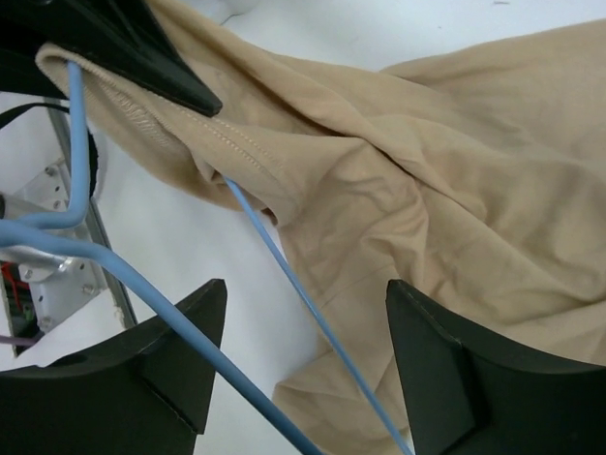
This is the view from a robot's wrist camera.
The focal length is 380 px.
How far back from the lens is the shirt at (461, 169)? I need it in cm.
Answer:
29.0 centimeters
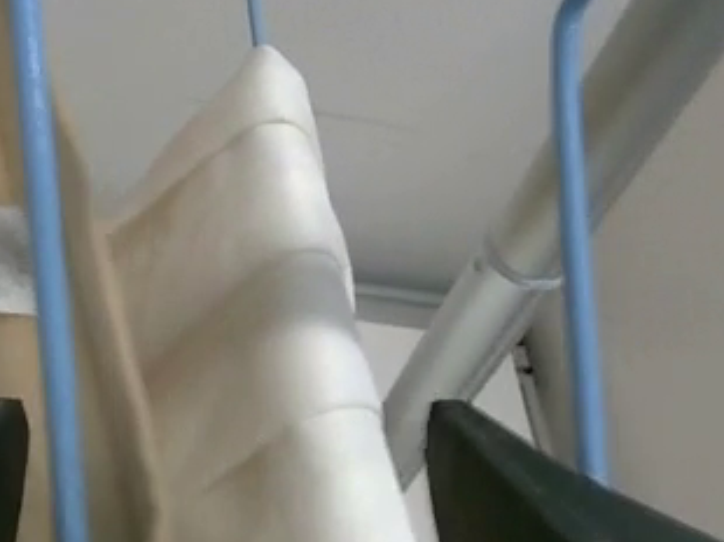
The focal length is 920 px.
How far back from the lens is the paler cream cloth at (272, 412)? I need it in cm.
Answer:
22.9 centimeters
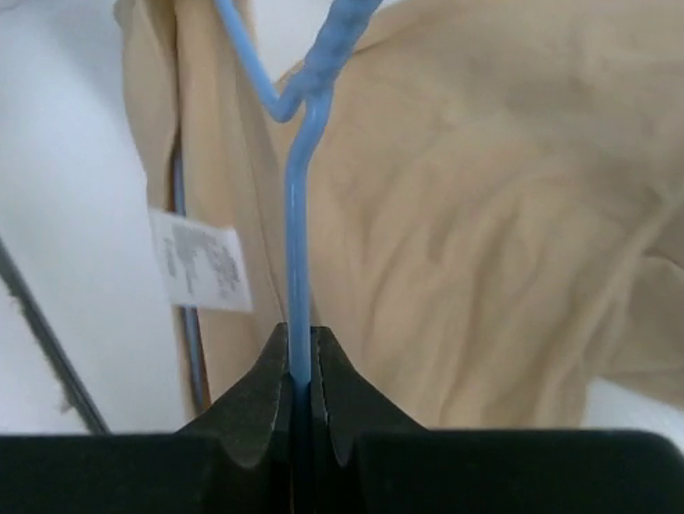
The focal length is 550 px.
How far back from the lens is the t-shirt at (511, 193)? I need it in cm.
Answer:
36.5 centimeters
